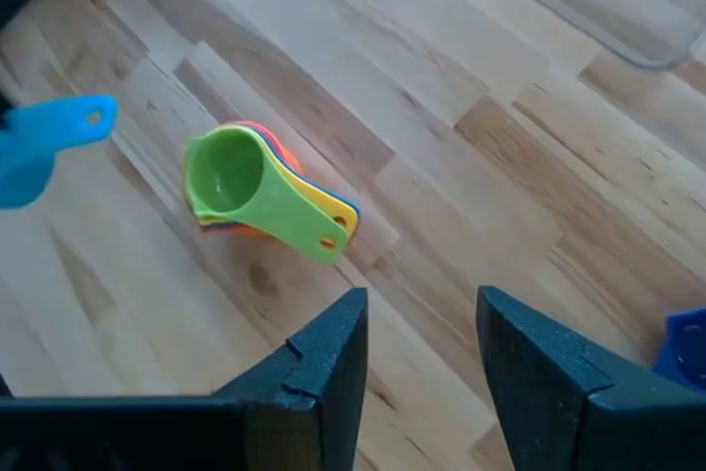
The horizontal offset in the image from the tool tip to the green cup seen at (237,189) is 12.5 cm left.
